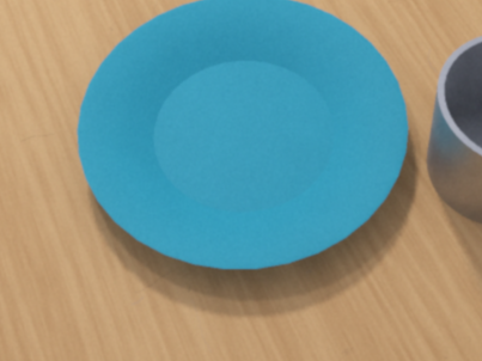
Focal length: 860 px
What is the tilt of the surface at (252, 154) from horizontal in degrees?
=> 0°
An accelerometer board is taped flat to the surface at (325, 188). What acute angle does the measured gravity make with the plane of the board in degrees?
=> 64°
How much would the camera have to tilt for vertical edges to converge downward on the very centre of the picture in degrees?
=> 30°
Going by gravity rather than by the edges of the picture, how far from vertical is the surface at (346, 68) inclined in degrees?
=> 70°
